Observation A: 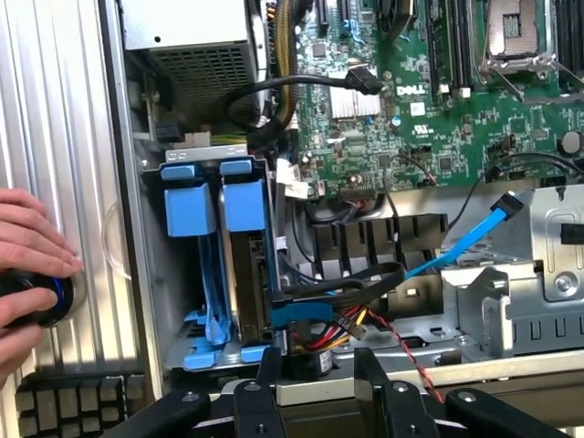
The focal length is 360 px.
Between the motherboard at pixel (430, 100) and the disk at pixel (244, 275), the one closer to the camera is the disk.
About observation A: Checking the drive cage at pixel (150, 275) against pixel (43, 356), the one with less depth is the drive cage at pixel (150, 275).
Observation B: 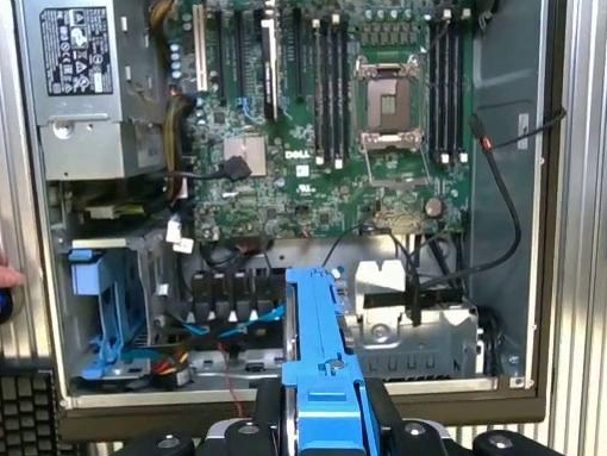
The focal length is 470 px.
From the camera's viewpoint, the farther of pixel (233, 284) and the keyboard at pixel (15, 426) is the keyboard at pixel (15, 426).
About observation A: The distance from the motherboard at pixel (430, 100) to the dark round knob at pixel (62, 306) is 39 cm.
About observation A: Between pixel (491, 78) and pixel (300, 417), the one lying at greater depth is pixel (491, 78).
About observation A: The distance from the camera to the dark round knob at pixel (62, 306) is 33 cm.
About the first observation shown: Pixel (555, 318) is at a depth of 27 cm.
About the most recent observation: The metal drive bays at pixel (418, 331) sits 47 cm from the camera.
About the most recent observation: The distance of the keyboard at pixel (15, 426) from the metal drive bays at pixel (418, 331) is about 48 cm.
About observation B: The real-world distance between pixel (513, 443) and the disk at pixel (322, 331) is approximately 7 cm.
